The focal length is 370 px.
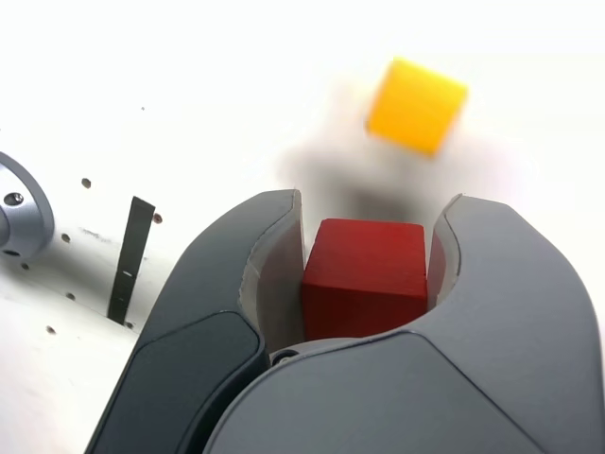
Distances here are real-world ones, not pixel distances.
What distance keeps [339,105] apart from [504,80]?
3.72 inches

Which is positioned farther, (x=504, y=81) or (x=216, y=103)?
(x=216, y=103)

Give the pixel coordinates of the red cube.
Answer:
(364, 274)

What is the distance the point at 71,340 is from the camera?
15.63 inches

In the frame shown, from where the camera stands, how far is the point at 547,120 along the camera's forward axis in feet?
0.697

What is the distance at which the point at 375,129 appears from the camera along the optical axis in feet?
0.659

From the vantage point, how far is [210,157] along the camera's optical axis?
266 millimetres

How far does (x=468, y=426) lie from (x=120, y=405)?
54 millimetres

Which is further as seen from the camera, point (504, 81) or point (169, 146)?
point (169, 146)

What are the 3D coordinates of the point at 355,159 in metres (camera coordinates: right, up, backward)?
(0.038, 0.045, -0.246)

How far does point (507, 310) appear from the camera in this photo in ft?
0.211

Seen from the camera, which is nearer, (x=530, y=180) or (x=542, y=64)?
(x=542, y=64)

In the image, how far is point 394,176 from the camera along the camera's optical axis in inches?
9.68

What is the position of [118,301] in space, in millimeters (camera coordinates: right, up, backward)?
(-174, -71, -353)

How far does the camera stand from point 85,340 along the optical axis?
0.391m

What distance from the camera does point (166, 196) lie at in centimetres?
28.8

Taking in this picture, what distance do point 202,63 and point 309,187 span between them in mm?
107

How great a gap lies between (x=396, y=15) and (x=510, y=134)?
0.320 ft
